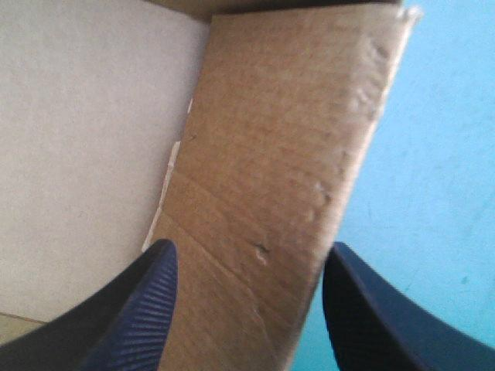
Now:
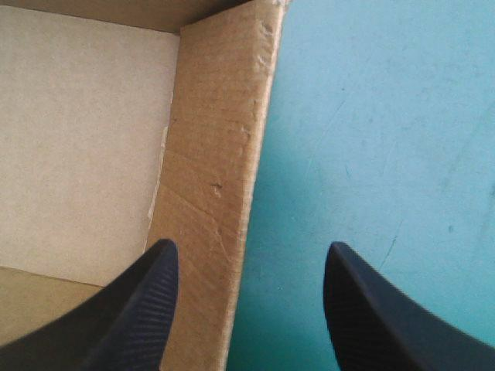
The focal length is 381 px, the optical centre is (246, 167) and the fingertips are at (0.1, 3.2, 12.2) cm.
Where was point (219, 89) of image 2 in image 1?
[278, 118]
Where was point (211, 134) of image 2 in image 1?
[258, 176]
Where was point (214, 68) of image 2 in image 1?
[272, 87]
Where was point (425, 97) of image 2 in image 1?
[465, 134]
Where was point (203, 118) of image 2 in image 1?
[245, 150]
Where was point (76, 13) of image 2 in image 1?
out of view
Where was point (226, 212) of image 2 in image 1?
[274, 289]
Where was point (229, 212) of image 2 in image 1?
[280, 291]
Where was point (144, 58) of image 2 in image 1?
[146, 42]
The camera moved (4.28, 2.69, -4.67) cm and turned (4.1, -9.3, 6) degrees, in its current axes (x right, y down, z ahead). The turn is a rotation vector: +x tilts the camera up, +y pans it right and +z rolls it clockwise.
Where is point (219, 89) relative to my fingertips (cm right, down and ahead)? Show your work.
In image 1: (278, 118)
Lens distortion: small
With the camera's turn undone = (278, 118) rotated by (-4.1, 9.3, -6) degrees = (337, 138)
Shift in x = 337 − 219 = 118 px
Pixels from centre = 337 − 246 = 91 px
Depth = (focal length × move right − pixels from centre × move ahead) / shift = (381 × 4.28 − 91 × (-4.67)) / 118 = (1630.68 − (-424.97)) / 118 = 2055.65 / 118 = 17.4 cm
Right of the camera = (x − centre x) × depth / focal length = (219 − 246) × 17.4 / 381 = -1.2 cm
Down from the camera = (y − centre y) × depth / focal length = (89 − 167) × 17.4 / 381 = -3.6 cm
Offset = (right, down, depth) − fingertips = (-1.2, -3.6, 17.4) − (0.1, 3.2, 12.2) = (-1.3, -6.8, 5.2) cm
Between the fingers? no
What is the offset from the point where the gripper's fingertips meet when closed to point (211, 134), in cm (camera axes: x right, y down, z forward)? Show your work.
In image 1: (258, 176)
Lens distortion: small
With the camera's turn undone = (258, 176) rotated by (-4.1, 9.3, -6) degrees = (323, 199)
Shift in x = 323 − 211 = 112 px
Pixels from centre = 323 − 246 = 77 px
Depth = (focal length × move right − pixels from centre × move ahead) / shift = (381 × 4.28 − 77 × (-4.67)) / 112 = (1630.68 − (-359.59)) / 112 = 1990.27 / 112 = 17.8 cm
Right of the camera = (x − centre x) × depth / focal length = (211 − 246) × 17.8 / 381 = -1.6 cm
Down from the camera = (y − centre y) × depth / focal length = (134 − 167) × 17.8 / 381 = -1.5 cm
Offset = (right, down, depth) − fingertips = (-1.6, -1.5, 17.8) − (0.1, 3.2, 12.2) = (-1.7, -4.7, 5.6) cm
Between the fingers? no
